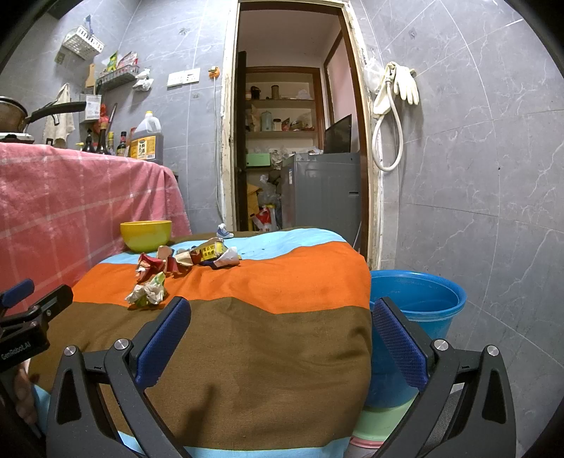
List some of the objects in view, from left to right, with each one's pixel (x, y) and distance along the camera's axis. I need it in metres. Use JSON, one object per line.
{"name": "sauce bottle", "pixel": [121, 149], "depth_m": 0.760}
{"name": "yellow bowl", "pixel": [144, 236], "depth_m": 0.410}
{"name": "plastic oil jug", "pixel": [147, 143], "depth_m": 0.648}
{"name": "crumpled paper wrapper", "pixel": [153, 292], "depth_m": 0.210}
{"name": "crumpled paper wrapper", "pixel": [183, 257], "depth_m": 0.283}
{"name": "small blue shoe", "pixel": [222, 233], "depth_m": 0.497}
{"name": "crumpled paper wrapper", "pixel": [230, 257], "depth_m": 0.301}
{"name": "gray washing machine", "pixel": [322, 191], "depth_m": 1.319}
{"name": "white rubber glove", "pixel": [381, 106], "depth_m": 0.759}
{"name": "white rubber glove", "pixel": [405, 85], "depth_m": 0.616}
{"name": "blue plastic bucket", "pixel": [432, 301], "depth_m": 0.415}

